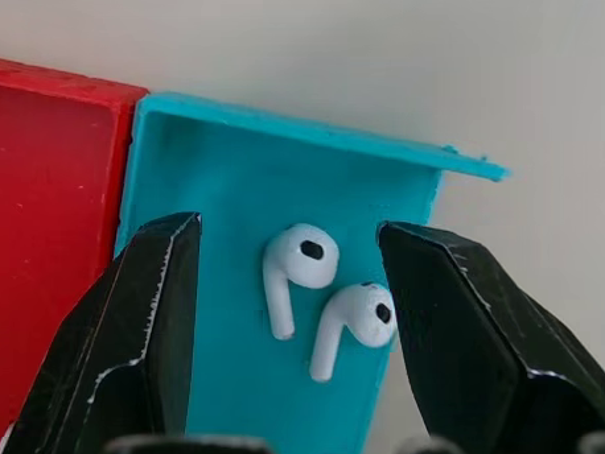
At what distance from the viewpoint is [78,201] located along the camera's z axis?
114 mm

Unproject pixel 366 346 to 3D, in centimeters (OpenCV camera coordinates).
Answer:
(1.5, 2.9, 13.0)

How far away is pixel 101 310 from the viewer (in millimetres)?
65

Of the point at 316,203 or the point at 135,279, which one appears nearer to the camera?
the point at 135,279

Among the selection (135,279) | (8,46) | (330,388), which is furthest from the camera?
(330,388)

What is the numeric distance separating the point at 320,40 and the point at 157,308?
8.0 cm

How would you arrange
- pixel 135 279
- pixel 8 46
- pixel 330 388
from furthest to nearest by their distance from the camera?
pixel 330 388
pixel 8 46
pixel 135 279

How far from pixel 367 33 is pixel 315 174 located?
3.5cm

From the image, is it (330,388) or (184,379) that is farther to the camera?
(330,388)

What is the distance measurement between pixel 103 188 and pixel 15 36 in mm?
39

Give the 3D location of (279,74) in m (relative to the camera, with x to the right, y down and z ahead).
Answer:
(-0.005, -0.036, 0.121)

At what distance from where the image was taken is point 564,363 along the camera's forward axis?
2.57 inches

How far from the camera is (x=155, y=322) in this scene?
6.3 cm

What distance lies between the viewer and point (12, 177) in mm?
112

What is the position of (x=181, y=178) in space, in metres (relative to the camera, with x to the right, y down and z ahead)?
(-0.027, -0.011, 0.117)

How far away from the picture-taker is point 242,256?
0.410ft

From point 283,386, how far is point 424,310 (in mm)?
61

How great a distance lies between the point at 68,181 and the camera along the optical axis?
11.3 centimetres

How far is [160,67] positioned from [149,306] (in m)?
0.070

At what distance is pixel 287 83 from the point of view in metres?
0.121

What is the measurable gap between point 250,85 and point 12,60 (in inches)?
2.08

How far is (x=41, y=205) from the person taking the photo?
0.374 ft
